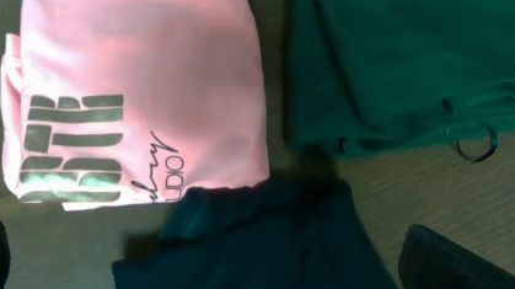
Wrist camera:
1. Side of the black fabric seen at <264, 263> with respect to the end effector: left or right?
right
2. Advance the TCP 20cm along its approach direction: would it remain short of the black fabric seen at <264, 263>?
No.
